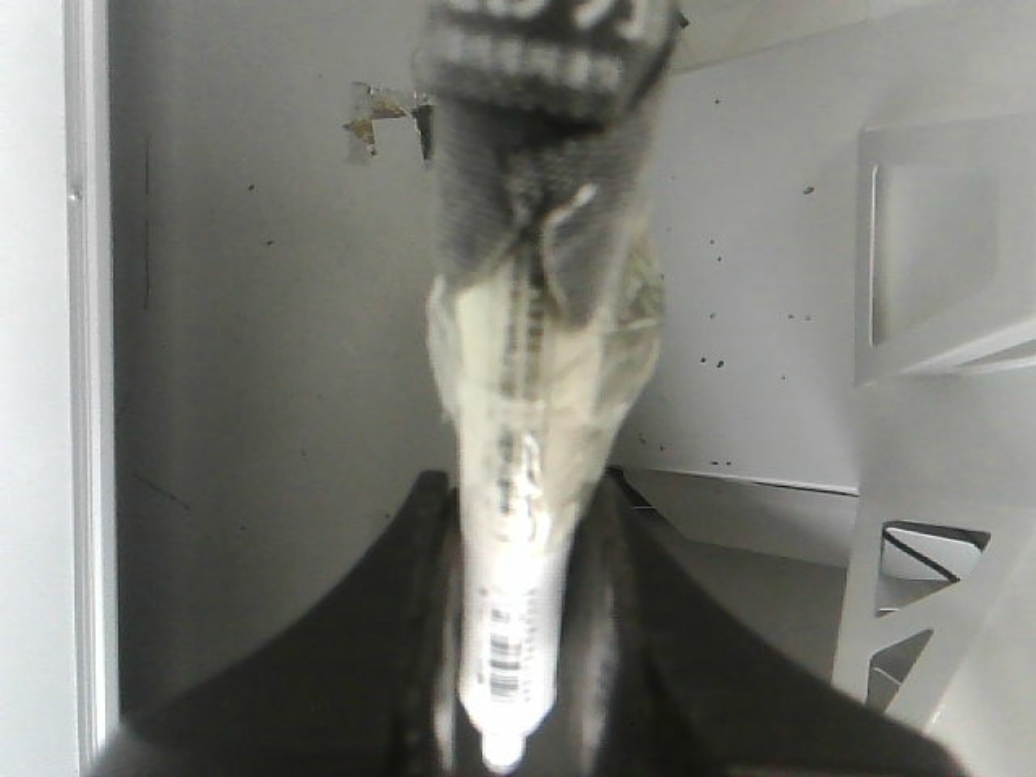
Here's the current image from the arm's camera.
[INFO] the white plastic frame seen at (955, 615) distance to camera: 37 cm.
